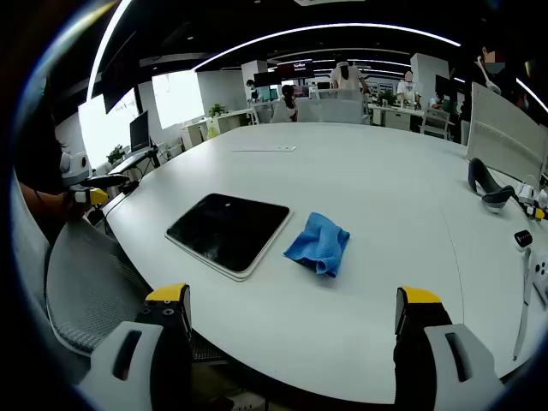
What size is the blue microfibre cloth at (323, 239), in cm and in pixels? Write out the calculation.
True span ≈ 7.0 cm
Opposite edges: (309, 267), (332, 223)
Apparent span = sqrt((332 - 309)^2 + (267 - 223)^2) = 50 px
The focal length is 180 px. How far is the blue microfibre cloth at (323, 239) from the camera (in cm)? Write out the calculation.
Depth = focal length * true span / apparent span = 180 * 7.0 / 50 = 25.2 cm
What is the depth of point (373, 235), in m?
0.28
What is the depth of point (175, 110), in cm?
379.6
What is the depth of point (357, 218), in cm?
31.7
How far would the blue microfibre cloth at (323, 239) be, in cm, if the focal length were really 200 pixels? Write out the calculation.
Depth = focal length * true span / apparent span = 200 * 7.0 / 50 = 28.0 cm
